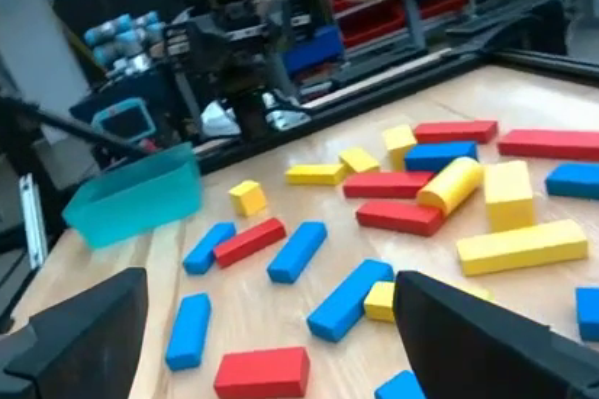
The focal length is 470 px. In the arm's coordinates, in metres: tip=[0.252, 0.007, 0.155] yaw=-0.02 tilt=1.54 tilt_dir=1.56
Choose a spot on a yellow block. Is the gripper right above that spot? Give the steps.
Yellow block: pixel (551, 243)
Spot straight below the gripper: below the picture
Gap right in the picture: about 0.149 m
Gap up in the picture: about 0.185 m
Picture right, in the arm's axes = (cos(yaw), sin(yaw)) = (cos(-0.02), sin(-0.02)) = (1.000, -0.020)
Picture up, in the arm's axes = (-sin(yaw), cos(yaw)) = (0.020, 1.000)
Move = gap right * picture right + gap up * picture up = 0.149 * (1.000, -0.020) + 0.185 * (0.020, 1.000) = (0.153, 0.182) m
Goal = tip + move = (0.252, 0.007) + (0.153, 0.182) = (0.405, 0.189) m
Distance to move = sqrt(0.153^2 + 0.182^2) = 0.238 m
Lined up (within 0.02 m)? 0.238 >= 0.02, so no
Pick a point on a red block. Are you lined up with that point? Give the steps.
Red block: pixel (261, 375)
Spot straight below the gripper: below the picture
Gap right in the picture: about -0.060 m
Gap up in the picture: about 0.149 m
Picture right, in the arm's axes = (cos(yaw), sin(yaw)) = (cos(-0.02), sin(-0.02)) = (1.000, -0.020)
Picture up, in the arm's axes = (-sin(yaw), cos(yaw)) = (0.020, 1.000)
Move = gap right * picture right + gap up * picture up = -0.060 * (1.000, -0.020) + 0.149 * (0.020, 1.000) = (-0.057, 0.150) m
Goal = tip + move = (0.252, 0.007) + (-0.057, 0.150) = (0.195, 0.157) m
Distance to move = sqrt((-0.057)^2 + 0.150^2) = 0.160 m
Lined up (within 0.02 m)? 0.160 >= 0.02, so no
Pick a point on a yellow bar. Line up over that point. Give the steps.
Yellow bar: pixel (448, 189)
Spot straight below the gripper: below the picture
Gap right in the picture: about 0.123 m
Gap up in the picture: about 0.281 m
Picture right, in the arm's axes = (cos(yaw), sin(yaw)) = (cos(-0.02), sin(-0.02)) = (1.000, -0.020)
Picture up, in the arm's axes = (-sin(yaw), cos(yaw)) = (0.020, 1.000)
Move = gap right * picture right + gap up * picture up = 0.123 * (1.000, -0.020) + 0.281 * (0.020, 1.000) = (0.129, 0.279) m
Goal = tip + move = (0.252, 0.007) + (0.129, 0.279) = (0.381, 0.286) m
Distance to move = sqrt(0.129^2 + 0.279^2) = 0.307 m
Already lined up (within 0.02 m)? 0.307 >= 0.02, so no
